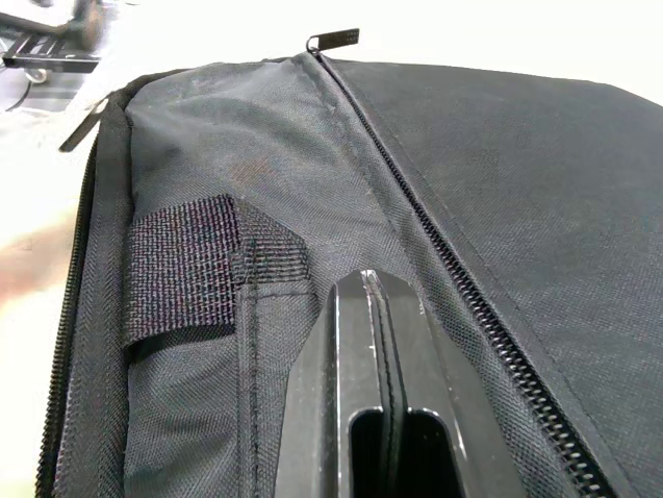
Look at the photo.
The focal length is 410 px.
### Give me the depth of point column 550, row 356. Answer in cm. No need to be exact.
9

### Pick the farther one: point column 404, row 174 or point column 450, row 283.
point column 404, row 174

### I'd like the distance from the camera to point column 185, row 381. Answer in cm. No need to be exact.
9

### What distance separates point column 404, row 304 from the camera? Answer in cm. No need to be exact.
7

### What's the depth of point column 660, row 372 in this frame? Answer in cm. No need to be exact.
9

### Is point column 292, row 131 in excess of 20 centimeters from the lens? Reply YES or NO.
NO

